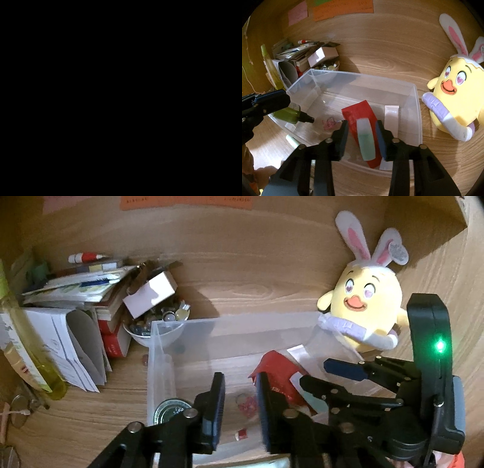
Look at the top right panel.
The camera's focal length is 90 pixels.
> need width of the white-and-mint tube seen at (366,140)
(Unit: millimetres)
23 millimetres
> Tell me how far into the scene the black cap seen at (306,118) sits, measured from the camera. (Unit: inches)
6.4 inches
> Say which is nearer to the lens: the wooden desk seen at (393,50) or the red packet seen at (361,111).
The red packet
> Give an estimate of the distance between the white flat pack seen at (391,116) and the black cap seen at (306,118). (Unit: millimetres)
176 millimetres
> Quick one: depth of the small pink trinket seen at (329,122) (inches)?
7.4 inches
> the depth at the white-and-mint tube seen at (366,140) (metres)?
0.127 metres
